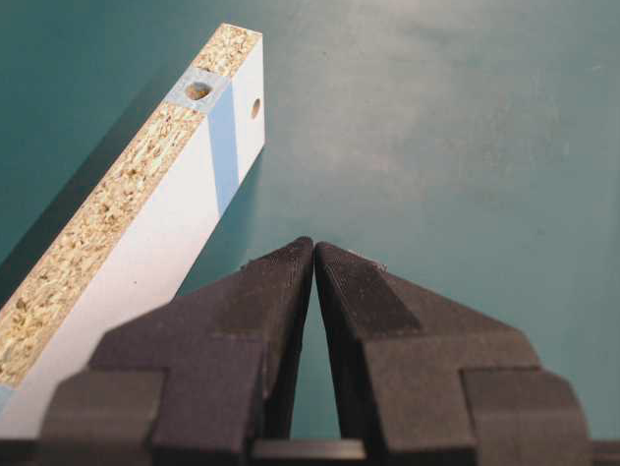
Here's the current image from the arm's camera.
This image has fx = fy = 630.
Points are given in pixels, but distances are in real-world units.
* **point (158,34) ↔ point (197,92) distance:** 10.8 cm
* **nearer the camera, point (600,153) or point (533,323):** point (533,323)
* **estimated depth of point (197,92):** 19.4 cm
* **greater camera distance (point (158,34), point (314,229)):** point (158,34)
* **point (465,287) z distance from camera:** 21.7 cm
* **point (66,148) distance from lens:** 24.3 cm
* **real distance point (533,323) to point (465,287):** 2.5 cm
